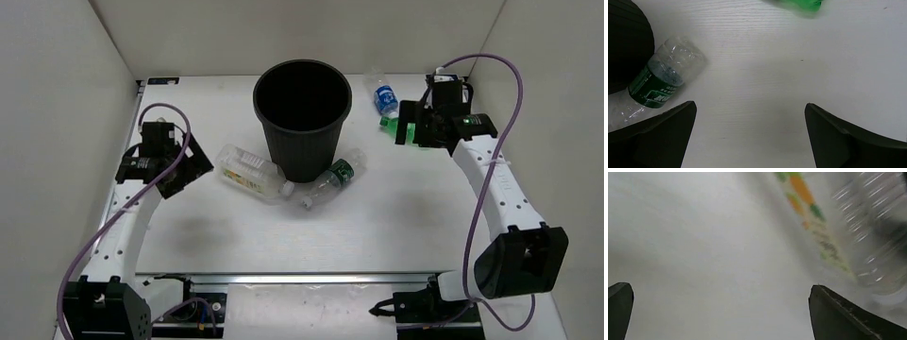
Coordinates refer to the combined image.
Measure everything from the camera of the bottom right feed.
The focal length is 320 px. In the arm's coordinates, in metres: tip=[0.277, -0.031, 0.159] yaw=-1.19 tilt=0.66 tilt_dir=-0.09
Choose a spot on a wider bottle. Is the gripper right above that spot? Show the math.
Wider bottle: at (849, 178)
Where the gripper would land: (669, 225)
Offset right in the picture ~ 0.125 m
Offset up in the picture ~ 0.043 m
Picture right, in the arm's axes = (cos(yaw), sin(yaw)) = (cos(-1.19), sin(-1.19)) = (0.372, -0.928)
Picture up, in the arm's axes = (-sin(yaw), cos(yaw)) = (0.928, 0.372)
Move = offset right * picture right + offset up * picture up = 0.125 * (0.372, -0.928) + 0.043 * (0.928, 0.372) = (0.086, -0.100) m
New position = tip + move = (0.277, -0.031) + (0.086, -0.100) = (0.363, -0.131) m
Length of the move = sqrt(0.086**2 + (-0.100)**2) = 0.132 m
Lined up (within 0.02 m)? 0.132 >= 0.02, so no
